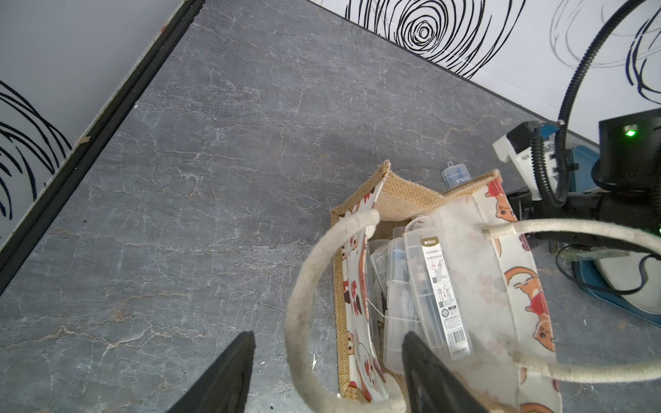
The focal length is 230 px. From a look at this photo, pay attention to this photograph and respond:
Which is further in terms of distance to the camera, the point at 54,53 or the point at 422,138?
the point at 422,138

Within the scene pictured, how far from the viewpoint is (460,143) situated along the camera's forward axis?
1.426 ft

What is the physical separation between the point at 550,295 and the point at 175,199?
0.592m

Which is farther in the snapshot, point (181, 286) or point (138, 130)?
point (138, 130)

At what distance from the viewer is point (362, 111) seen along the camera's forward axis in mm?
400

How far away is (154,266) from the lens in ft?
0.873

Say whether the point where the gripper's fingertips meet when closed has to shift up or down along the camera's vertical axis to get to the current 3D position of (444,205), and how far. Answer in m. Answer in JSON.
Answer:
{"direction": "up", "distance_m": 0.054}

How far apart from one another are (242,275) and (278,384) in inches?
4.86

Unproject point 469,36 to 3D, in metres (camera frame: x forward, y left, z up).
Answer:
(0.459, -0.280, 0.321)

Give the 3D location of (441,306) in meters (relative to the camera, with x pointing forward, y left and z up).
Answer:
(0.230, -0.112, -0.091)

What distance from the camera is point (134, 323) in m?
0.248

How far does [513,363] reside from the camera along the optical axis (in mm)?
214

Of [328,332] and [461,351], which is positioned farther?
[328,332]

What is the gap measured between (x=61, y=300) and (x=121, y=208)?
10.1 cm

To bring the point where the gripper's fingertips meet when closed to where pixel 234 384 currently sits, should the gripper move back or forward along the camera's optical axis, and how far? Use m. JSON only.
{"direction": "back", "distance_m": 0.021}

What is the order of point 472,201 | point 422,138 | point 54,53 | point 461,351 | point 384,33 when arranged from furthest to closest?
1. point 384,33
2. point 422,138
3. point 54,53
4. point 472,201
5. point 461,351

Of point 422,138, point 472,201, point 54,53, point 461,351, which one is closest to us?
point 461,351

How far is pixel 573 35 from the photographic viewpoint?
16.40 inches

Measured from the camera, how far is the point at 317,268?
102 mm

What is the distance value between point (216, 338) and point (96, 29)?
0.403 m

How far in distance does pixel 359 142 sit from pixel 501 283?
10.16 inches

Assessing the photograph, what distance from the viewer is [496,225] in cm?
23.6

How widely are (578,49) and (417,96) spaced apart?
0.305 metres

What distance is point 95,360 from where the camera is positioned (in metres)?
0.232

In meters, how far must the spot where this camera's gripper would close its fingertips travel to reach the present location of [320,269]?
0.027

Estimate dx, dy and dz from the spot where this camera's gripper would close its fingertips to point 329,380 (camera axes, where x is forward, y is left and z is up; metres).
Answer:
(0.182, -0.001, -0.142)

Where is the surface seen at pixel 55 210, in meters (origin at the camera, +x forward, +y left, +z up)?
(0.262, 0.310, -0.001)
